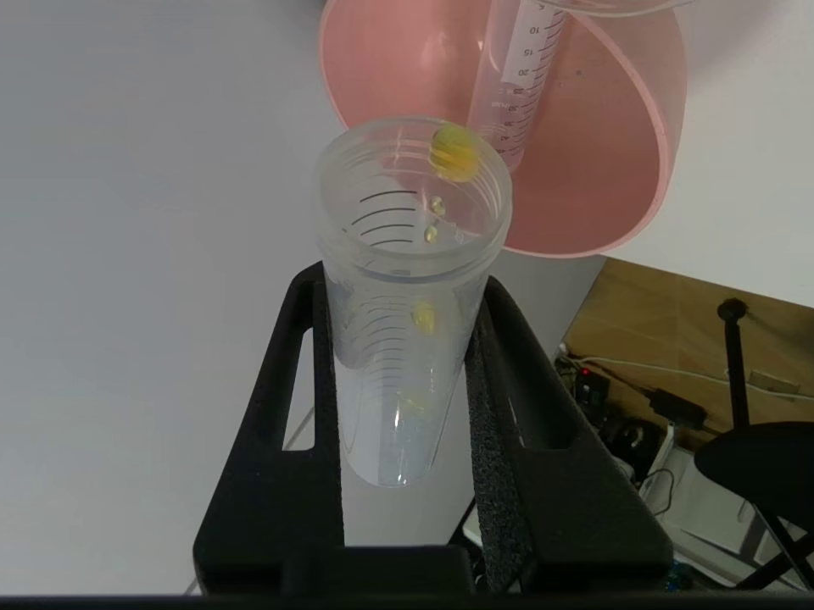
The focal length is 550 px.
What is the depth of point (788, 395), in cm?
176.4
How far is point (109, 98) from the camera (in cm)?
24.8
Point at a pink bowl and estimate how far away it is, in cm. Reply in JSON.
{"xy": [399, 47], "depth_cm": 25.8}
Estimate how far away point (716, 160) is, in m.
0.255
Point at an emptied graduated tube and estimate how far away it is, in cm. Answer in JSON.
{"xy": [512, 90], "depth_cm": 23.1}
